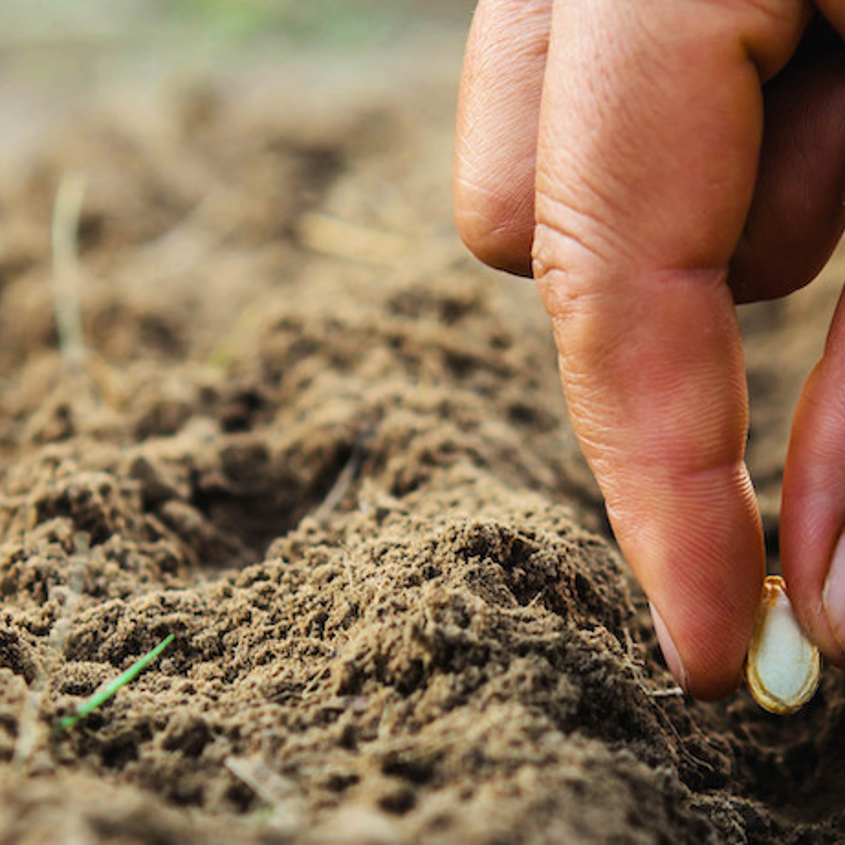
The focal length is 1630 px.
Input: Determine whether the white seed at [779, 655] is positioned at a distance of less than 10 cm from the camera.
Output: No.
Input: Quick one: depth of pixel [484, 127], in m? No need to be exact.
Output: 0.21
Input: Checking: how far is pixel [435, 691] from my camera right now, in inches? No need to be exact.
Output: 7
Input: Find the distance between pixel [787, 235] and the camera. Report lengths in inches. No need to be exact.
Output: 8
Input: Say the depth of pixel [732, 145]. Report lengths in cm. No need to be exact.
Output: 18
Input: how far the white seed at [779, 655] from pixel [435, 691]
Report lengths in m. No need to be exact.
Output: 0.05
